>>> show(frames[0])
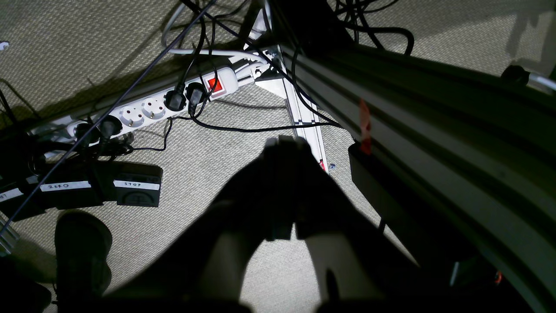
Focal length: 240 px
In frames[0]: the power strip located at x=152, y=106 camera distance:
375 mm.
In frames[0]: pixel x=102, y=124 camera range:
371 mm.
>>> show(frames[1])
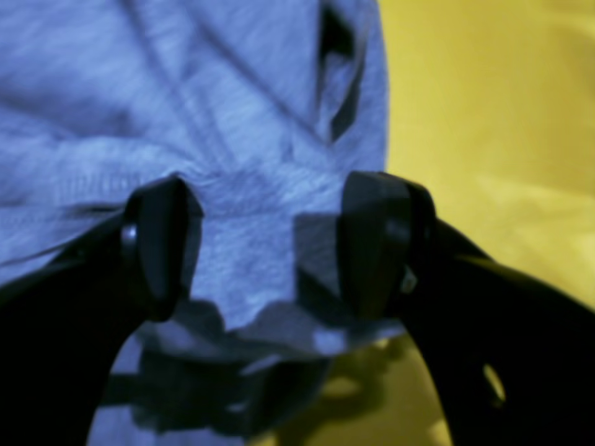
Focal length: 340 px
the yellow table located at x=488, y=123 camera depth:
182 mm.
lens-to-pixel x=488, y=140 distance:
181 mm.
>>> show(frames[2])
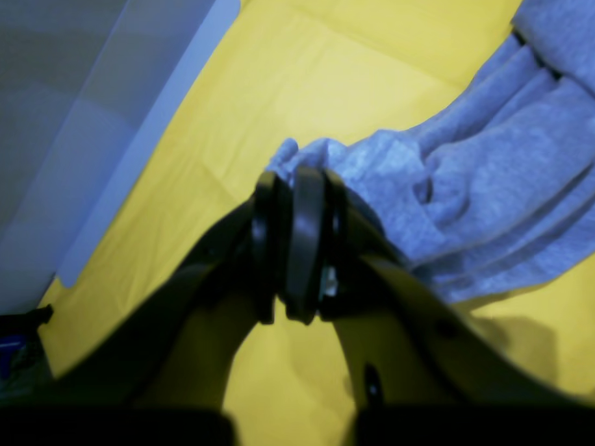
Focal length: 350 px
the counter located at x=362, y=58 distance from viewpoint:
355 mm.
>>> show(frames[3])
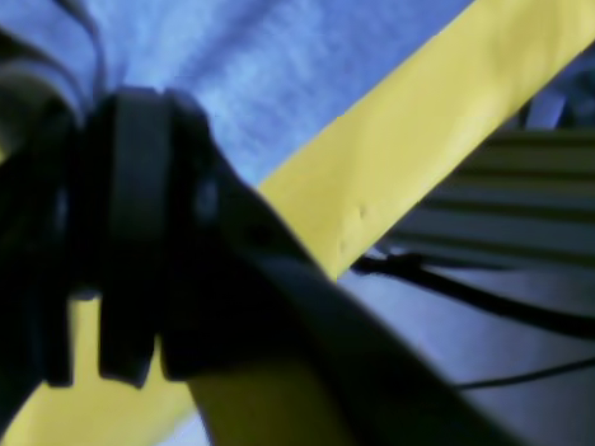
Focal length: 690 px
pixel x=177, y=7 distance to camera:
164 mm.
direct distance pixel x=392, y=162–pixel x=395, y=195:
12 mm.
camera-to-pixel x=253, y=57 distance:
175 mm.
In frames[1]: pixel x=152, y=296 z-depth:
84 mm.
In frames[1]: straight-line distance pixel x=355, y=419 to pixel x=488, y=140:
155 mm.
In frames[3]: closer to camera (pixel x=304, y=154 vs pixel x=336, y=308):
Pixel x=336, y=308.
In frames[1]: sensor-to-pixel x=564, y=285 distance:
178 mm.
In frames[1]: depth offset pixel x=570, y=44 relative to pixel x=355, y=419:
28 mm.
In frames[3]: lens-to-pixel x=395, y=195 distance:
250 mm.
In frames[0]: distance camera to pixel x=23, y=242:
518 mm.
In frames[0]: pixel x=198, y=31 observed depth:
378 mm.
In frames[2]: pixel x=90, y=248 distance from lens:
567 mm.
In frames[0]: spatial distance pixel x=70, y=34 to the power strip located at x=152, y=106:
166 mm.
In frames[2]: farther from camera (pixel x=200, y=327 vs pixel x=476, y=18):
Pixel x=476, y=18.
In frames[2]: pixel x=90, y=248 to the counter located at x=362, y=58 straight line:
499 mm.
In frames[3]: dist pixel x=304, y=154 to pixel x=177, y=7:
65 mm.
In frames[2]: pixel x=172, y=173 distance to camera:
481 mm.
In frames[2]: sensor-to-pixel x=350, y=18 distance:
368 mm.
